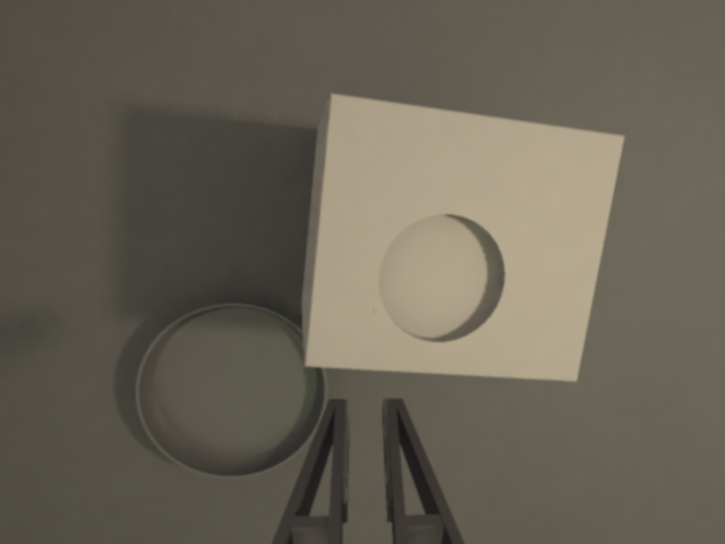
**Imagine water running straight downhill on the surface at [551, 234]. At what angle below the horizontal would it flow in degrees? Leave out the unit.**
0

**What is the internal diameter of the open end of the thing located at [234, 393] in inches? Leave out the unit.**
3.1

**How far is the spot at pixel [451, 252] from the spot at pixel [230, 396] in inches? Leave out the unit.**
5.1

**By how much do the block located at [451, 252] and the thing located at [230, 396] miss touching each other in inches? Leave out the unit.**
0.3

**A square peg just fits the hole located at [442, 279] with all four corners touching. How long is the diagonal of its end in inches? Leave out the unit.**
1.5

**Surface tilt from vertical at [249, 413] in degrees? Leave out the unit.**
90

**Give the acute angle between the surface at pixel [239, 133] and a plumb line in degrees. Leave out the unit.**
90

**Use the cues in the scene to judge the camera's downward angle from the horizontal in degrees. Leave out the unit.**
77

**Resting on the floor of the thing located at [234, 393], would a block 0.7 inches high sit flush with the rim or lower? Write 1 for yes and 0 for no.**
0

